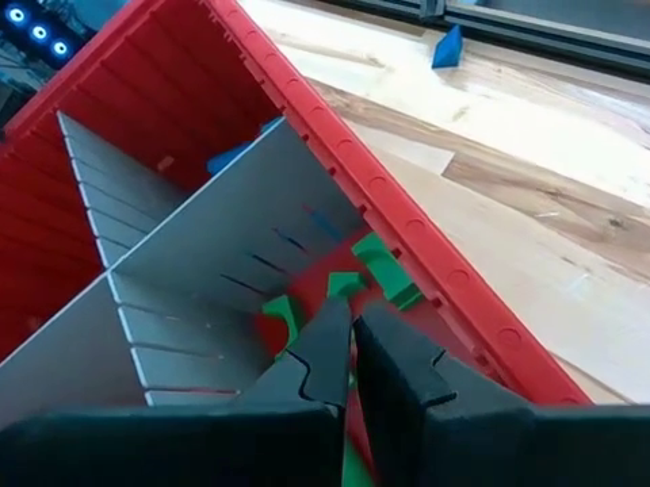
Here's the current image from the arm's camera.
closest to cam between the spot at x=302, y=279 and the spot at x=555, y=286? -> the spot at x=555, y=286
Distance from the spot at x=584, y=451 to the spot at x=389, y=453? Roughly is fine. -> 4 cm
nearer the camera? the spot at x=389, y=453 or the spot at x=270, y=30 -> the spot at x=389, y=453
Would you say the spot at x=512, y=227 lies more than 20 cm from where the camera is? -> yes
Estimate depth: the spot at x=60, y=83. Roughly is fine. -> 36 cm
